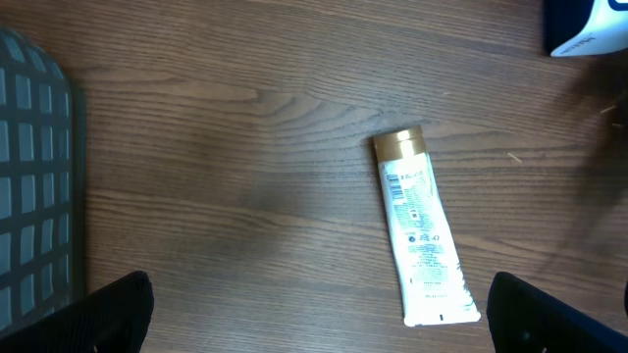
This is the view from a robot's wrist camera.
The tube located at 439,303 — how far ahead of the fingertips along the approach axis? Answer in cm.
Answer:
about 16 centimeters
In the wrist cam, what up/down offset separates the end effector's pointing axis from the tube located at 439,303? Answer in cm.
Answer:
18 centimeters down
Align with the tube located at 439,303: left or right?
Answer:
right
